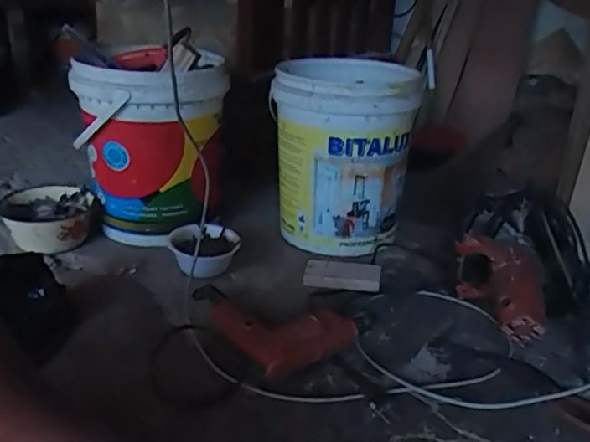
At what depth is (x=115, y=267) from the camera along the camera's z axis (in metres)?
1.127

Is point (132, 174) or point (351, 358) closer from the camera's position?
point (351, 358)

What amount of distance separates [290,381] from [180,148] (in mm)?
505

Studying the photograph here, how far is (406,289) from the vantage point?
3.635 ft

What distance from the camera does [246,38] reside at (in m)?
1.318

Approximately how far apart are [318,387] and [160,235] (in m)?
0.519

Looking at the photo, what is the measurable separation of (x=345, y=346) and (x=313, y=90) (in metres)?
0.459

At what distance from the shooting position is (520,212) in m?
0.954

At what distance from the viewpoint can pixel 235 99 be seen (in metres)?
1.403

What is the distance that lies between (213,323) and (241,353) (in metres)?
0.076

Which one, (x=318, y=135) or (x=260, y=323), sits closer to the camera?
(x=260, y=323)

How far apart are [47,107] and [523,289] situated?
5.907 feet

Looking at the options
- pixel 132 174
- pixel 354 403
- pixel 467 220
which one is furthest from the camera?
pixel 132 174

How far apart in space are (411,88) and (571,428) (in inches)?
24.50

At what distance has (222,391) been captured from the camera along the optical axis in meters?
0.837

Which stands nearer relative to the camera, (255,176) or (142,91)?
(142,91)

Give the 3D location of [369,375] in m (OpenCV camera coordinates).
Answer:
(0.114, 0.238, 0.867)

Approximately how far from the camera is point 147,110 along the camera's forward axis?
41.47 inches

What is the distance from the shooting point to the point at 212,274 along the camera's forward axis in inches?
43.06

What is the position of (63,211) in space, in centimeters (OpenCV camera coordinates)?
(-48.1, -2.0, 120.0)

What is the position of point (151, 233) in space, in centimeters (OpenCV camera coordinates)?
(-29.9, 2.5, 119.4)

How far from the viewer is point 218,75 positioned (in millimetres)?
1133

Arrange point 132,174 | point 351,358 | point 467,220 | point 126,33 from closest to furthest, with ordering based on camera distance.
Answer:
point 351,358 → point 467,220 → point 132,174 → point 126,33
